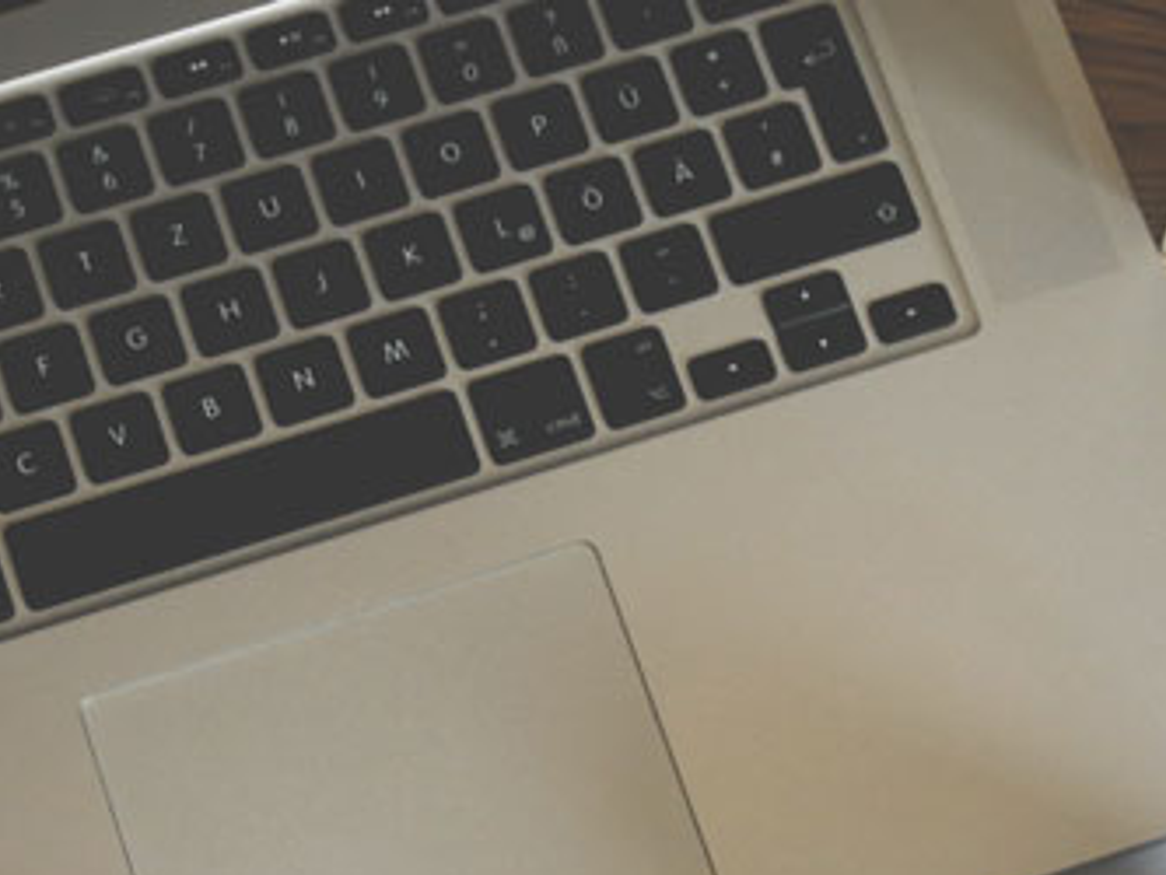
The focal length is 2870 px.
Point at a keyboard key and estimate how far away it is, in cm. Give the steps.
Position in the image: (243, 502)
Opposite edges: (15, 572), (467, 428)
Size in the image = sqrt((467 - 15)**2 + (572 - 428)**2) = 474 px
Actual size ~ 9.5 cm
Distance from the camera = focal length * actual size / size in the image = 2870 * 9.5 / 474 = 57.5 cm
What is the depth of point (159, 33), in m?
0.593
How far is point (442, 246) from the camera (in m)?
0.582
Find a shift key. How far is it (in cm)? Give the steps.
Position in the image: (814, 222)
Opposite edges: (716, 246), (912, 194)
Size in the image = sqrt((912 - 716)**2 + (246 - 194)**2) = 203 px
Actual size ~ 4.1 cm
Distance from the camera = focal length * actual size / size in the image = 2870 * 4.1 / 203 = 58.0 cm
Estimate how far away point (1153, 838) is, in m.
0.560
